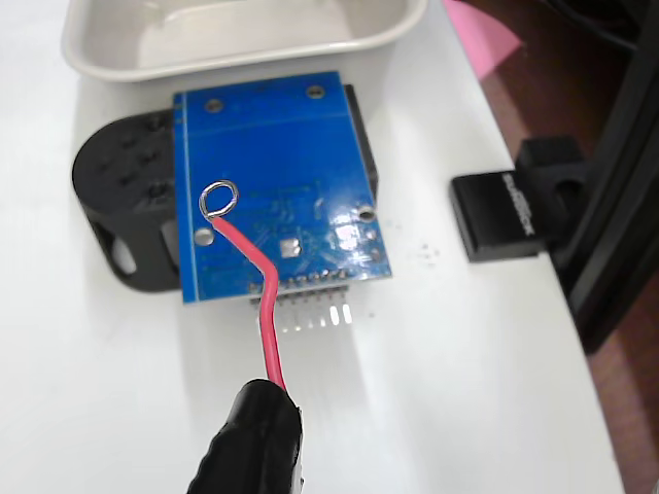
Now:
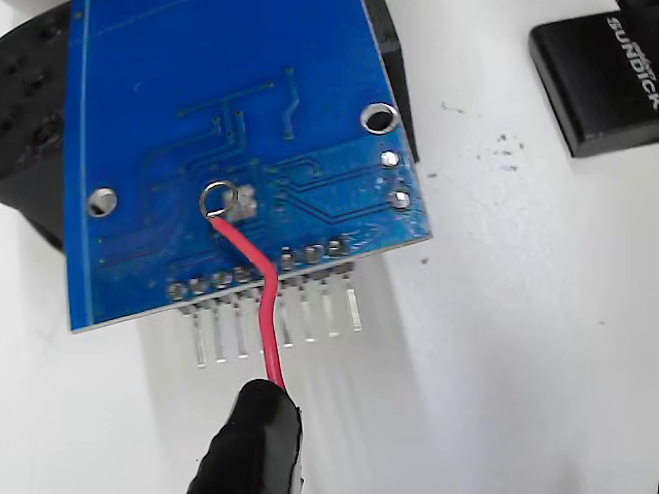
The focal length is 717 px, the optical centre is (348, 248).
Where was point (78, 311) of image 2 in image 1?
[190, 293]
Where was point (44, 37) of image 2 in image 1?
[151, 129]
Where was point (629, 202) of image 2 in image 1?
[503, 290]
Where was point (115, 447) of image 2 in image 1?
[155, 410]
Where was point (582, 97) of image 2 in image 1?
[479, 223]
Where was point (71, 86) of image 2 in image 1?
[178, 166]
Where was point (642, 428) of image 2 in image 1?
[504, 423]
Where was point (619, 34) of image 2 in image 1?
[510, 185]
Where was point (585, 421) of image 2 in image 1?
[467, 415]
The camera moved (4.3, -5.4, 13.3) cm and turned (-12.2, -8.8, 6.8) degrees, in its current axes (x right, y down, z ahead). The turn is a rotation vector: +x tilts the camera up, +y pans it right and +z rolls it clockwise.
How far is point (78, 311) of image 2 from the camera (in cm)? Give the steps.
In image 1: (190, 293)
Lens distortion: too large to triangulate
Depth by eye ≈ 16.1 cm
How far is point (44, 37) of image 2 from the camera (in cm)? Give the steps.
In image 1: (151, 129)
Lens distortion: too large to triangulate
Depth by eye ≈ 20.6 cm
